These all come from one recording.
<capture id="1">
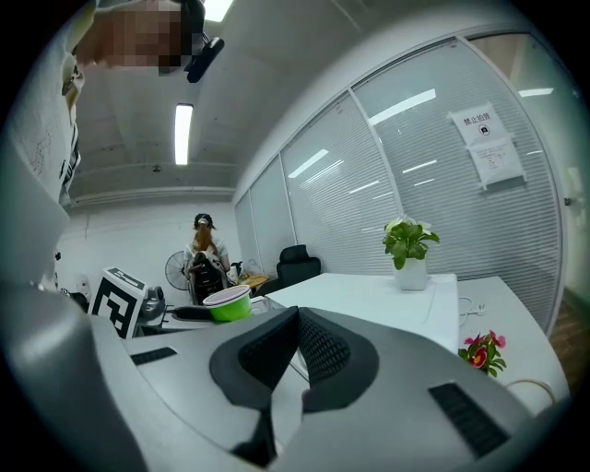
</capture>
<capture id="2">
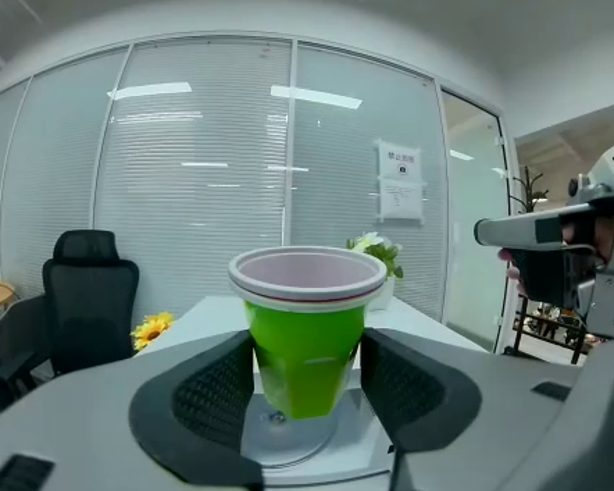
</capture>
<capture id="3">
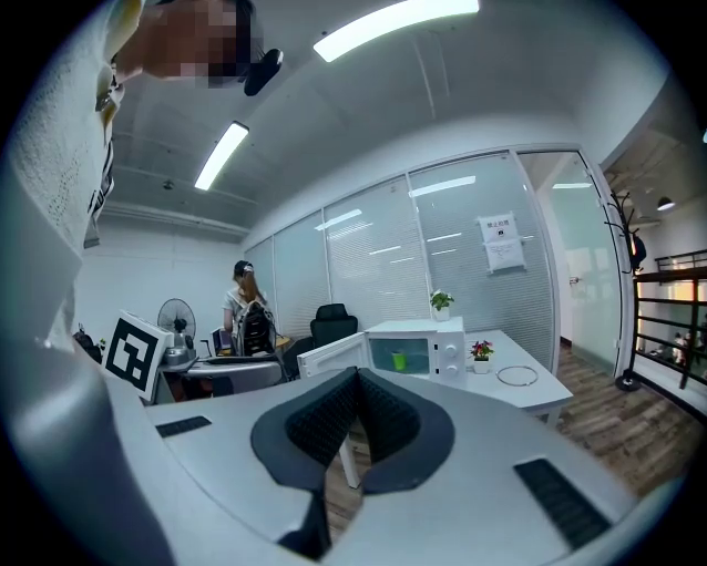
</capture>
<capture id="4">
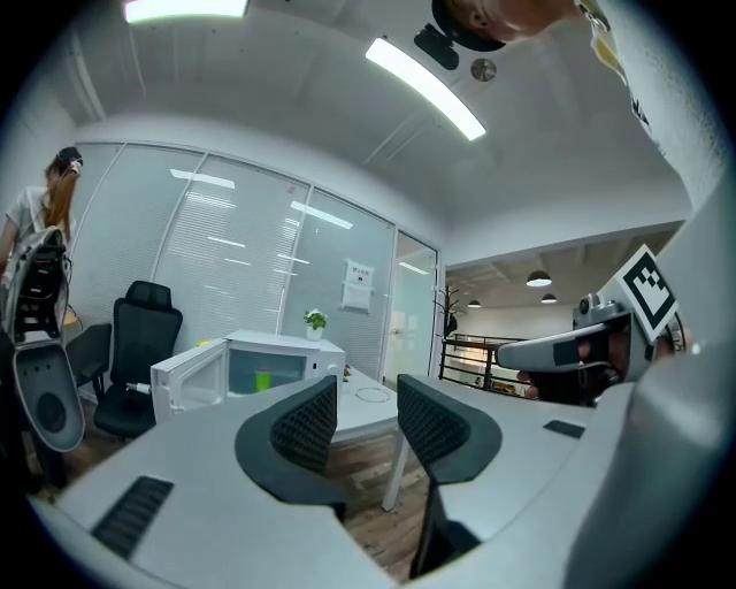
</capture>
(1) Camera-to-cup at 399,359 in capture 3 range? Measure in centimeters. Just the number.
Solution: 74.6
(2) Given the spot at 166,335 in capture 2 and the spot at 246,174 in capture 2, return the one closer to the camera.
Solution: spot at 166,335 in capture 2
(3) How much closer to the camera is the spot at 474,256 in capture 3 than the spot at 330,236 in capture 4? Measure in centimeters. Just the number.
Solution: 44.2
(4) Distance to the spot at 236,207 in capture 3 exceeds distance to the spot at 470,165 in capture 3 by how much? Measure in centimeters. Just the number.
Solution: 201.2
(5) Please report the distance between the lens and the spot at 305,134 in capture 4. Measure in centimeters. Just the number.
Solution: 160.2
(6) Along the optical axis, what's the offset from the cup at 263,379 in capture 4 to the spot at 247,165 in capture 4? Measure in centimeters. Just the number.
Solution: 69.2
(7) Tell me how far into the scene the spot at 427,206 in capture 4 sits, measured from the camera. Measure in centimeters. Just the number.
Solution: 265.8
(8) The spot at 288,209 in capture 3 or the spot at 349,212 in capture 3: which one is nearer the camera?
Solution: spot at 349,212 in capture 3
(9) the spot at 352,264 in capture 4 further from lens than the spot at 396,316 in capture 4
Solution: no
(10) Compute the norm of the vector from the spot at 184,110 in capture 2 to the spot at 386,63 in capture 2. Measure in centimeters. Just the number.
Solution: 142.5
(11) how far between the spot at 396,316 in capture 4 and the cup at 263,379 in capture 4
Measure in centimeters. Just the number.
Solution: 173.8
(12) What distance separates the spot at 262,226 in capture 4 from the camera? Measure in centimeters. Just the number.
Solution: 136.0
